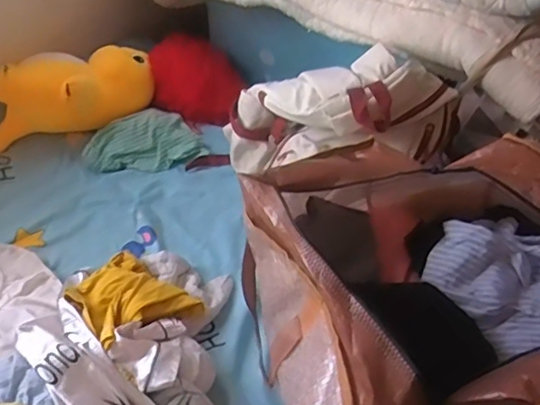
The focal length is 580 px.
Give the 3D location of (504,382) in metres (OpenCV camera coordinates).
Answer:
(0.232, 0.178, 0.573)

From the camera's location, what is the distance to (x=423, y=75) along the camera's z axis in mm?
959

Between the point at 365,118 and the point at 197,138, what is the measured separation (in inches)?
16.97

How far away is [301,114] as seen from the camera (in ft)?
3.174

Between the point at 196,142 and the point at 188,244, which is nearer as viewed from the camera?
the point at 188,244

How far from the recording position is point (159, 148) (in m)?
1.207

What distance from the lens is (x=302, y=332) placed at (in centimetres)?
68.7

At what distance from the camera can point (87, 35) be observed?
143.2 cm

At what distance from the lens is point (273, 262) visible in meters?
0.747

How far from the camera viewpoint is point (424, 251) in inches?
32.90

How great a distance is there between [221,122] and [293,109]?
13.62 inches

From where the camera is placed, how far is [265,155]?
3.718 ft

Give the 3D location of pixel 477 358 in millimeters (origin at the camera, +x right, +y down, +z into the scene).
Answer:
(245, 183, 681)

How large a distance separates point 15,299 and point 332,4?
0.765 m

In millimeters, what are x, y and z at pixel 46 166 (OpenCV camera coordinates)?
(-465, -74, 1203)

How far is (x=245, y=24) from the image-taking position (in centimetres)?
141.3

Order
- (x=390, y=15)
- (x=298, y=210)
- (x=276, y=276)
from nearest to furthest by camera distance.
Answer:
(x=276, y=276), (x=298, y=210), (x=390, y=15)

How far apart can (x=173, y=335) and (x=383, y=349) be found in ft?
1.311

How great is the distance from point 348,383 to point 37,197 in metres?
0.815

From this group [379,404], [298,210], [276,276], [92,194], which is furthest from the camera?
[92,194]

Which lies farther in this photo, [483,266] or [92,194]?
[92,194]

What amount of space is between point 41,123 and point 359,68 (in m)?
0.688

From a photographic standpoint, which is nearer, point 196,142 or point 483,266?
point 483,266
